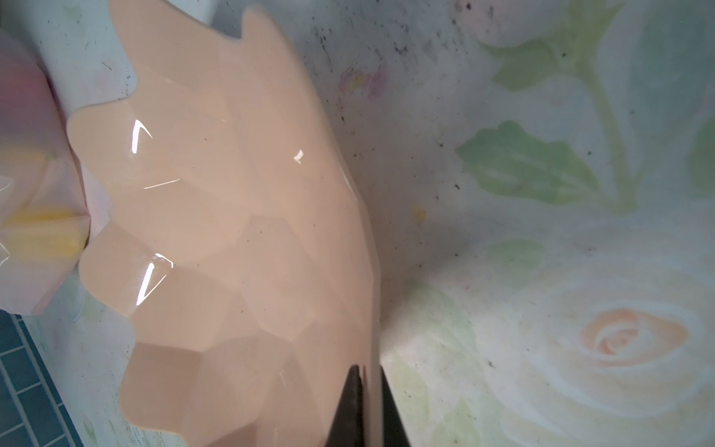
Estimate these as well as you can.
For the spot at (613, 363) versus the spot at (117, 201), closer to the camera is the spot at (613, 363).
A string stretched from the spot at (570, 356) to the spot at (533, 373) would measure 18mm.
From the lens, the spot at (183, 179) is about 173mm away.
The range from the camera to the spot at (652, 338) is 99mm.
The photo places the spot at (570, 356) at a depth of 112mm.
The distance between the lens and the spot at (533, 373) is 121mm.
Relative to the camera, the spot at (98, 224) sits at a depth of 302mm.
